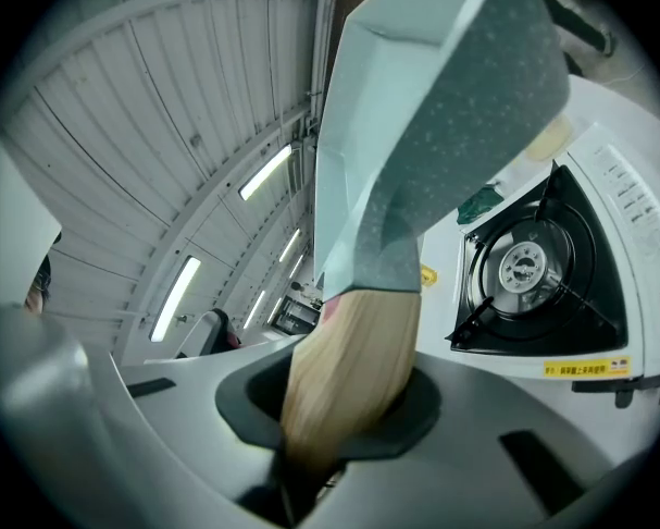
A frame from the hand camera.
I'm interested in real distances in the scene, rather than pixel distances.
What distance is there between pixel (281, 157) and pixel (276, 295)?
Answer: It's about 410.6cm.
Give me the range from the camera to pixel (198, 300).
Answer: Pixel (198, 300) sits about 259.1cm away.
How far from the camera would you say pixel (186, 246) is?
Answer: Its depth is about 187.4cm.
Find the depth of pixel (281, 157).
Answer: Depth: 228.2cm.
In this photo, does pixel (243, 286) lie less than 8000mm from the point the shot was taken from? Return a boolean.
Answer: true
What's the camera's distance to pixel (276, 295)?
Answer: It's roughly 520.3cm from the lens.
